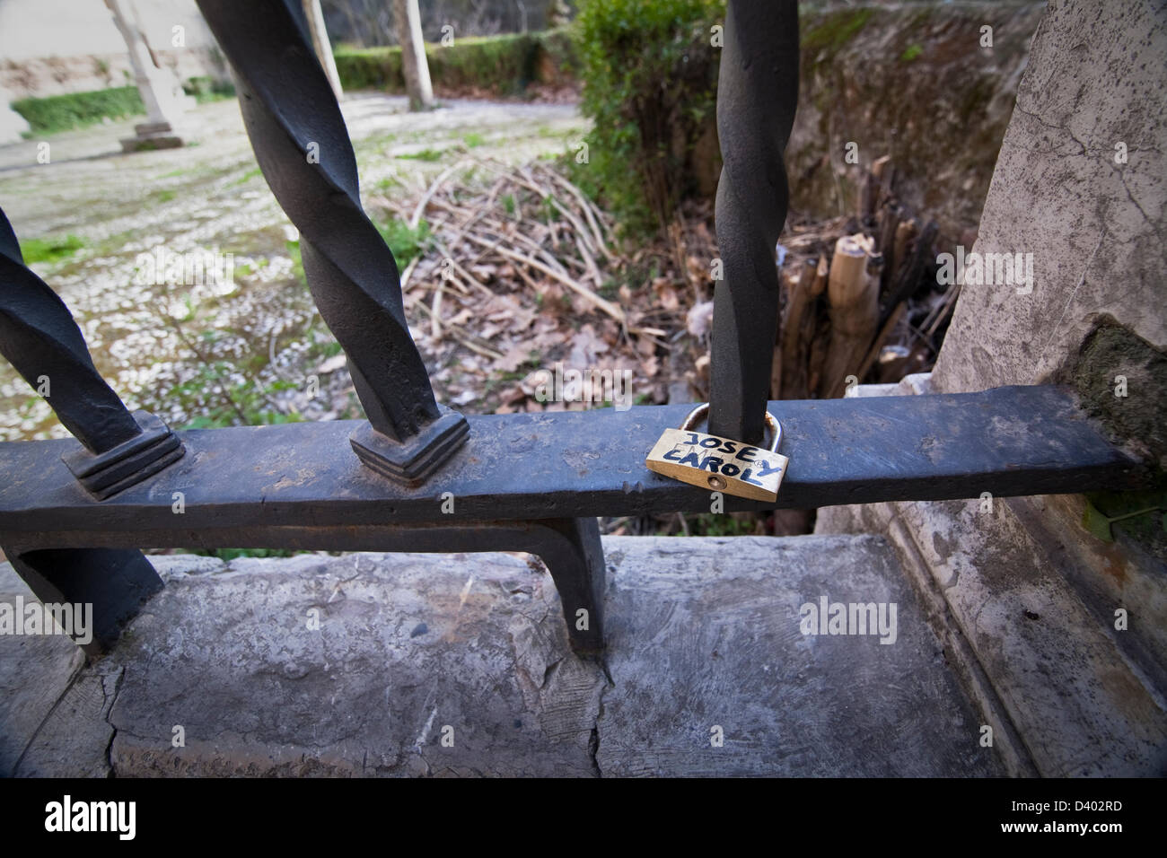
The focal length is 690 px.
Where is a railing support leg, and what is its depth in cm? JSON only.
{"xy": [576, 578], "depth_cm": 29.2}
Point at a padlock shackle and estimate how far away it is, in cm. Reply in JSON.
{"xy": [705, 410], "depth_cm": 26.1}
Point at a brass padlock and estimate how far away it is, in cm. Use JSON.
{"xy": [720, 460], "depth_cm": 23.6}
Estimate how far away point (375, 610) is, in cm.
35.6
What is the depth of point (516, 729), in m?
0.30
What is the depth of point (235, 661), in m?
0.34
